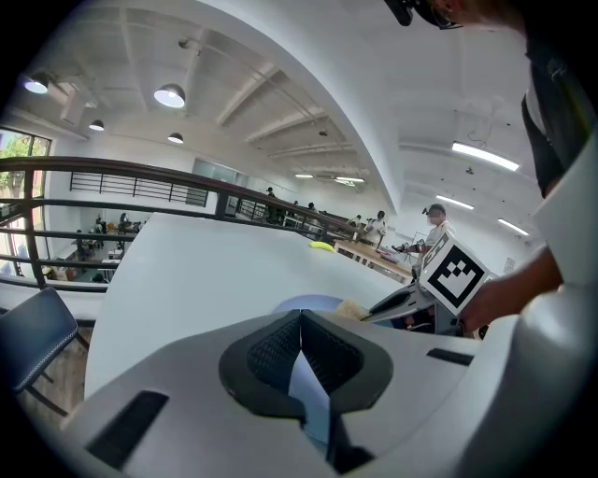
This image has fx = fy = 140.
how about the spot at pixel (328, 286), is it farther than 0.28 m from the camera
=> Yes
Distance between the spot at pixel (408, 189) and the spot at pixel (345, 171) please
Give it in m.
=> 2.53 m
What's the distance from my viewpoint to the spot at pixel (408, 189)? Give it in m.
=> 4.34 m
I need to know: is the spot at pixel (335, 256) over 0.5 m from the camera?
=> Yes
What's the distance to the spot at pixel (354, 147) from the camera position? Give it in m.
=> 1.84 m
For this image, determine the depth of the spot at pixel (345, 171). Give it in m.
=> 5.09 m
From this vantage point, how far off is the spot at pixel (368, 153)? Give it in m.
=> 1.86 m
